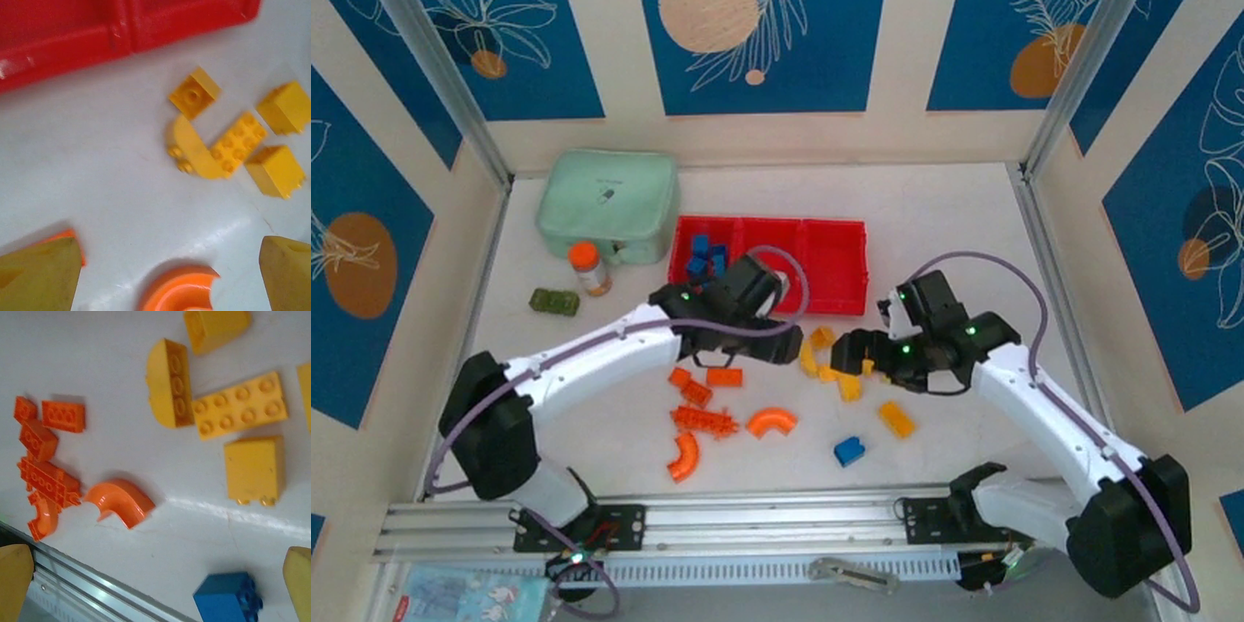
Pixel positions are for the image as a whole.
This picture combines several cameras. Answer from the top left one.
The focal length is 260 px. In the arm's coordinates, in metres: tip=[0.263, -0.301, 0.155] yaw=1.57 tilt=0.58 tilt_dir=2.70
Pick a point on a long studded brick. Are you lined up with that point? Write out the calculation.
Long studded brick: at (237, 144)
Going straight down, the gripper lands at: (128, 206)
Error right in the picture ≈ 0.102 m
Error up in the picture ≈ 0.055 m
Picture right, in the arm's axes = (cos(yaw), sin(yaw)) = (cos(1.57), sin(1.57)) = (0.001, 1.000)
Picture up, in the arm's axes = (-sin(yaw), cos(yaw)) = (-1.000, 0.001)
Move = error right · picture right + error up · picture up = 0.102 · (0.001, 1.000) + 0.055 · (-1.000, 0.001) = (-0.055, 0.102) m
Target = tip + move = (0.263, -0.301) + (-0.055, 0.102) = (0.208, -0.199) m
Distance to move = √((-0.055)² + 0.102²) = 0.116 m
Lined up (within 0.02 m)? 0.116 ≥ 0.02, so no
